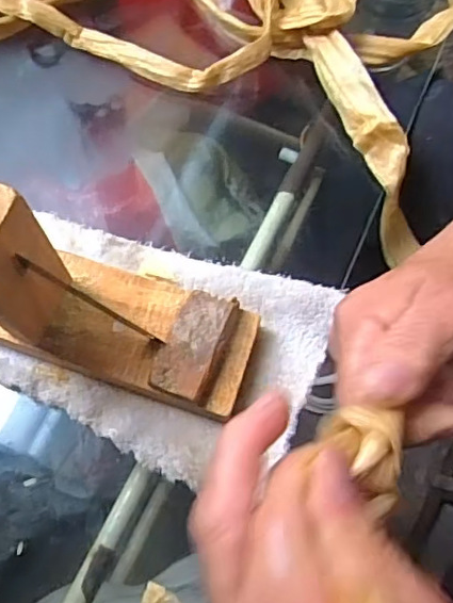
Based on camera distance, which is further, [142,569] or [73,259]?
[142,569]

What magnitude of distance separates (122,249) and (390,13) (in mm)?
351

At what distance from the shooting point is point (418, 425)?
248 mm

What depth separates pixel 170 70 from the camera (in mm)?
400

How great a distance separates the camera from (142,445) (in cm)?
32.3

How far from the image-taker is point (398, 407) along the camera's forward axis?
231 millimetres

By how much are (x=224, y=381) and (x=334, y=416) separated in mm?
98

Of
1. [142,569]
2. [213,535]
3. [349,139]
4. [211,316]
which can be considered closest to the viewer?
[213,535]

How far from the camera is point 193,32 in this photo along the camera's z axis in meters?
0.446

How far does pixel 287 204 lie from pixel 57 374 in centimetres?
24.7

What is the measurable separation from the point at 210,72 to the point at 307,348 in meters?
0.191

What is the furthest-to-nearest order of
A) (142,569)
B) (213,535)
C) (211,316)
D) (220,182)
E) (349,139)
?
(142,569) → (220,182) → (349,139) → (211,316) → (213,535)

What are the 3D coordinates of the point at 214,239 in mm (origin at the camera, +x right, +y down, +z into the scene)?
(-11, -56, 545)

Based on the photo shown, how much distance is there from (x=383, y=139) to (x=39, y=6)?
24.2cm

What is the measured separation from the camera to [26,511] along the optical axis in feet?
2.208

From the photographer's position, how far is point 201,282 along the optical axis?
35.0 centimetres

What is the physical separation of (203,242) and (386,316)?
0.991 ft

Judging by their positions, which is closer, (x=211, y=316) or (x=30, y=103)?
(x=211, y=316)

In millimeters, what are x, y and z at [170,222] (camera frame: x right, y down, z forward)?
(-50, -70, 535)

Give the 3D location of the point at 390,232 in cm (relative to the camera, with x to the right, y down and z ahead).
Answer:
(10.7, -4.6, 41.6)

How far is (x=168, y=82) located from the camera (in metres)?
0.404

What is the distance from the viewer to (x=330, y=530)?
194mm

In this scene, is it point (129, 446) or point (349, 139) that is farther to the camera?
point (349, 139)
